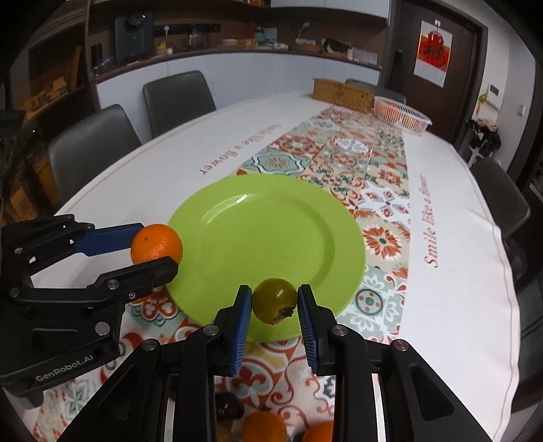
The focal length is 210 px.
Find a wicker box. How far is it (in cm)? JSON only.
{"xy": [336, 92], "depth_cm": 69.5}
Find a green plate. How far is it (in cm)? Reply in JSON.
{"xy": [249, 229], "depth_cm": 24.1}
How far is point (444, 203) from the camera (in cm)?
32.1
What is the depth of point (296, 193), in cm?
27.1
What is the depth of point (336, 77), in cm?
133.8
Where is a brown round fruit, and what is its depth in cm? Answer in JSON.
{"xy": [274, 301], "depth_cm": 12.0}
